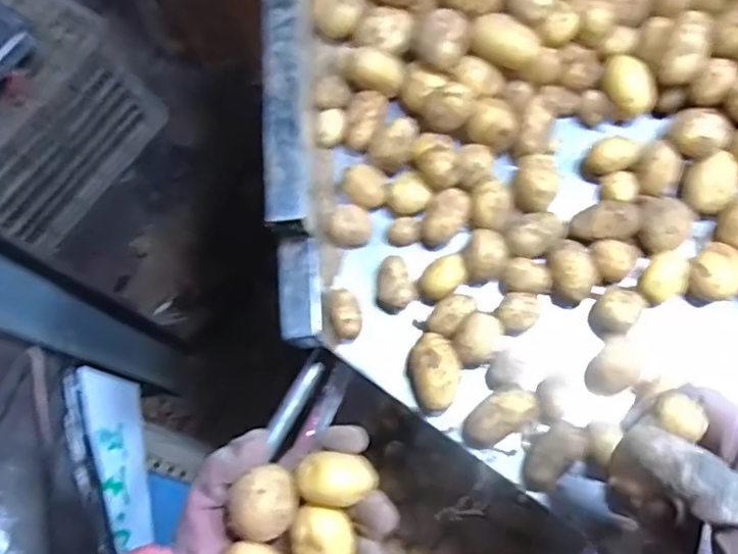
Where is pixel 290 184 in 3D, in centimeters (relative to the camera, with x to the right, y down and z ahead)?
(-5.5, -6.5, 43.4)

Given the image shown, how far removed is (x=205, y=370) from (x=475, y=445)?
909mm

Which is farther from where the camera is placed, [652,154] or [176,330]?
[176,330]

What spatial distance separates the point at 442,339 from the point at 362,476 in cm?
13.0

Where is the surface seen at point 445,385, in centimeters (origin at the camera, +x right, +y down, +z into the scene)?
(5.5, 7.8, 43.6)

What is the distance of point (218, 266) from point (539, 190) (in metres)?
0.939

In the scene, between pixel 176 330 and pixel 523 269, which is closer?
pixel 523 269

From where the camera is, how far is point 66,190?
128.2 cm

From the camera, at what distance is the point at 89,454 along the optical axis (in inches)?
25.96

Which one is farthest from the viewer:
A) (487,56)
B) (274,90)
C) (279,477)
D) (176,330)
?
(176,330)

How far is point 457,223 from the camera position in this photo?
47.7cm

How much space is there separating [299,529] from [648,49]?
456mm

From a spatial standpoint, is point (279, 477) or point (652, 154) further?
point (652, 154)

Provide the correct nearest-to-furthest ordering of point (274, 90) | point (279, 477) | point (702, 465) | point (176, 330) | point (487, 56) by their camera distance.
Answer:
point (702, 465) < point (279, 477) < point (274, 90) < point (487, 56) < point (176, 330)

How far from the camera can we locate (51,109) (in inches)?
46.48

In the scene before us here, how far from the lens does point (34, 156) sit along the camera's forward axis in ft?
3.920

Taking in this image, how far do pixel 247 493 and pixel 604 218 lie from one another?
318mm

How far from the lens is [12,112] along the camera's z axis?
112.9cm

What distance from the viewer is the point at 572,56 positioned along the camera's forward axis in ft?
1.672

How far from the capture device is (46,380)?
0.632 metres

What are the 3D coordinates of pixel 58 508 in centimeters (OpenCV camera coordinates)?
(-28.9, 21.6, 58.2)

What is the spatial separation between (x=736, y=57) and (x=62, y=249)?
1.269 m

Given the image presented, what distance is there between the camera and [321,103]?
528 millimetres
